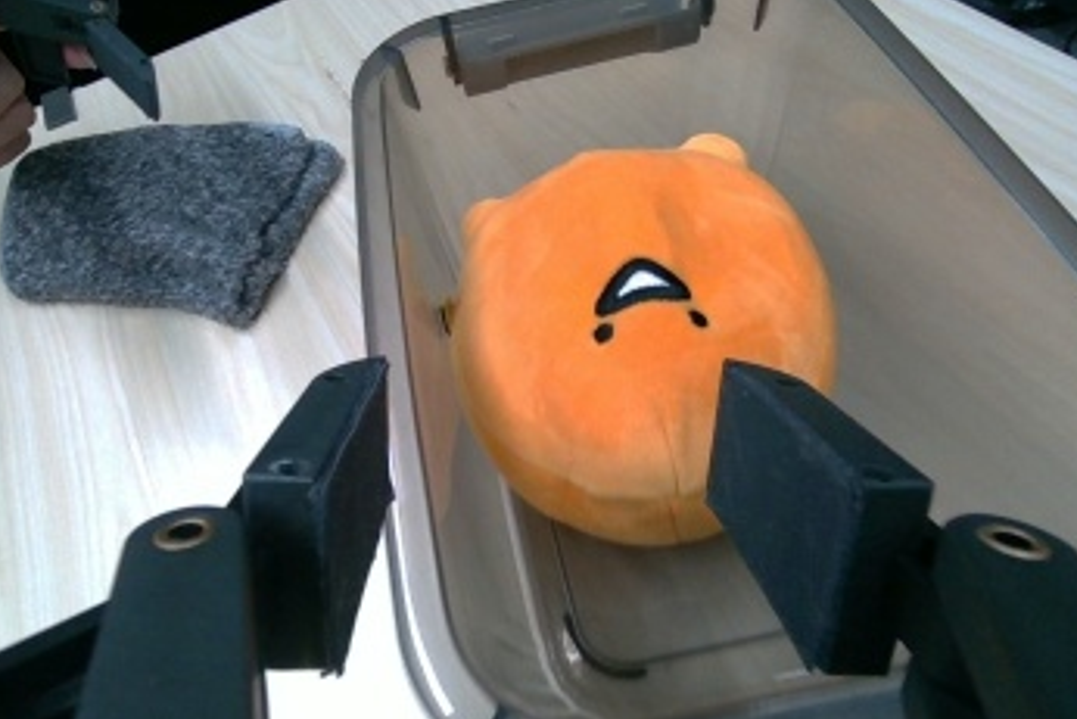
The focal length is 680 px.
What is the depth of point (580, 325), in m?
0.185
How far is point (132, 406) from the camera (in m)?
0.330
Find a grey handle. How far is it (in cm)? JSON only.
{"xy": [527, 38], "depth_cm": 24.4}
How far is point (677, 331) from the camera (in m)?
0.178
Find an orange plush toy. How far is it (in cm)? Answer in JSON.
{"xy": [642, 272], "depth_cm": 18.5}
